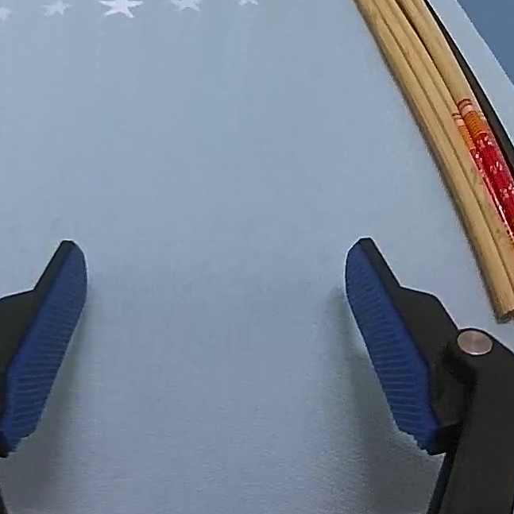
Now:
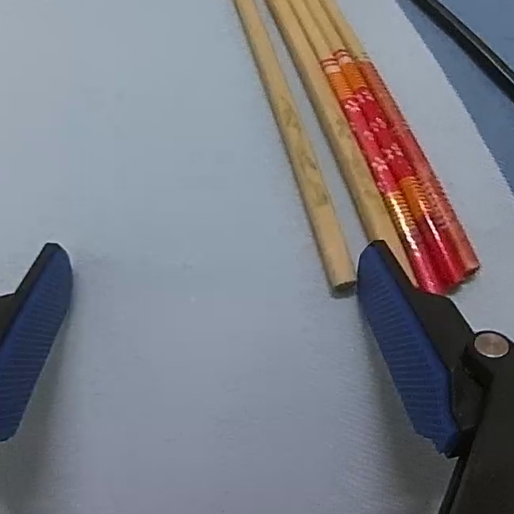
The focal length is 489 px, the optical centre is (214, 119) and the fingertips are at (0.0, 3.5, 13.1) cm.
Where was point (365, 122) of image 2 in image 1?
[486, 167]
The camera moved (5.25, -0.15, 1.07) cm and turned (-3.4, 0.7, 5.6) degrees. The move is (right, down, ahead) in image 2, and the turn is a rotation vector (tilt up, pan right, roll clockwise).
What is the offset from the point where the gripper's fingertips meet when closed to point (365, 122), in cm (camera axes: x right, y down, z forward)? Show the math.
Match in image 1: (486, 167)
Lens distortion: too large to triangulate
Depth by eye ~ 14.4 cm
Right of the camera ~ 4.6 cm
Down from the camera ~ 0.1 cm
Offset = (right, down, depth) - fingertips = (4.6, 0.1, 14.4) - (0.0, 3.5, 13.1) = (4.6, -3.4, 1.3) cm
Would the fingertips close on that exact spot? no
